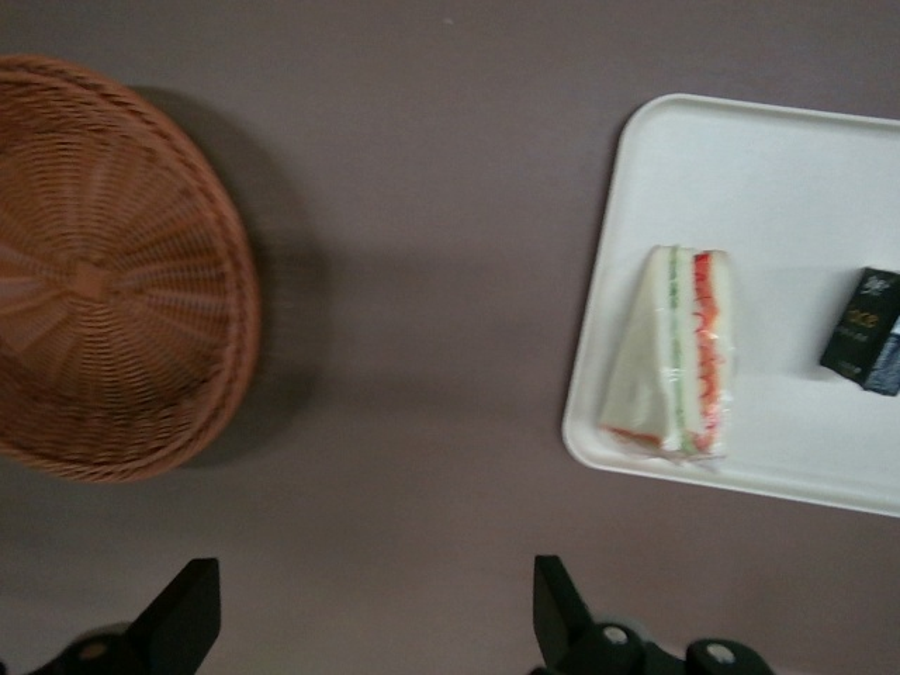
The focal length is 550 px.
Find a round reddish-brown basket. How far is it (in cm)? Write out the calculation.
Position in the image: (130, 294)
Opposite edges: (130, 90), (130, 480)
Apparent span = 480 - 90 = 390 px
Actual span ≈ 27.0 cm
Depth = focal length * actual span / apparent span = 550 * 27.0 / 390 = 38.1 cm
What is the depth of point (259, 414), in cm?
44.5
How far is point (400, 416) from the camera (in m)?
0.43
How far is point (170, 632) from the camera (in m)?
0.12
